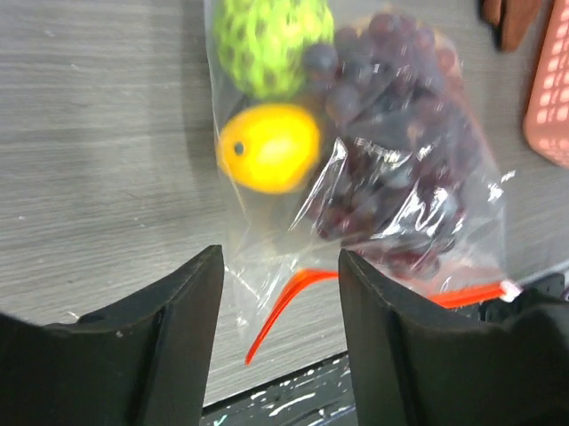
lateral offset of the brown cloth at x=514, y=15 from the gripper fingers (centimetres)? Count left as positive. -26
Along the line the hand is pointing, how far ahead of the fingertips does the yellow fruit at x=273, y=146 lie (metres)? 0.07
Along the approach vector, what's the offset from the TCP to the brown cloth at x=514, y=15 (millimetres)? 344
